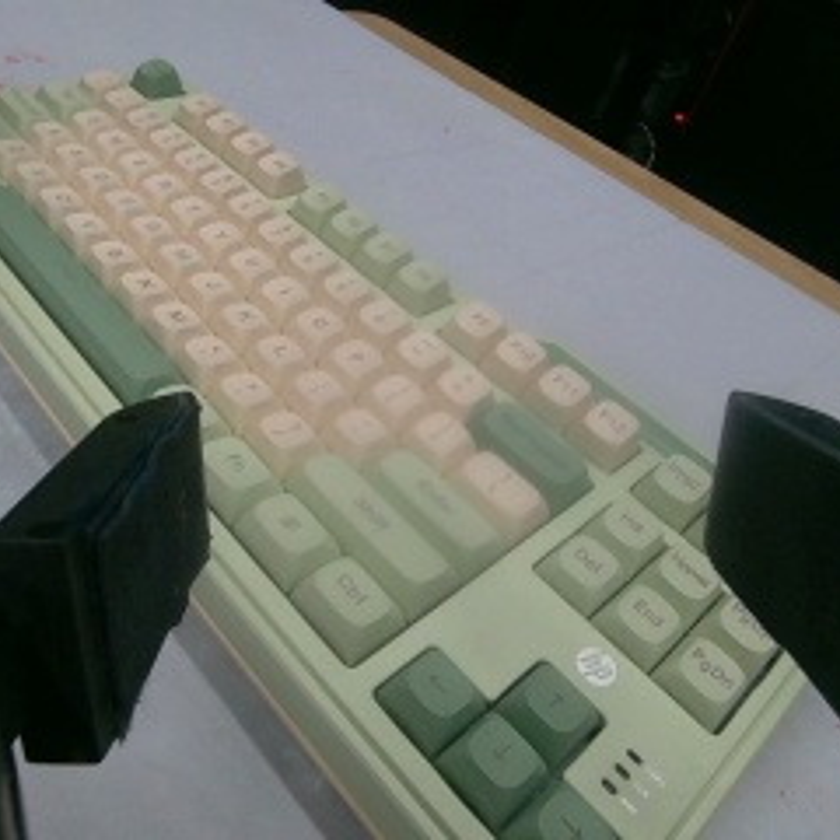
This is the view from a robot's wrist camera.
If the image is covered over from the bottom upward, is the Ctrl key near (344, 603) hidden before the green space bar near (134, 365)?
yes
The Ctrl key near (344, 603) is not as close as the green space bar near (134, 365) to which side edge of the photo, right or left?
left
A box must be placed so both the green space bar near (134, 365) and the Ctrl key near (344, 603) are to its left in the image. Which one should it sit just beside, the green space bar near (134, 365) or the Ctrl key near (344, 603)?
the Ctrl key
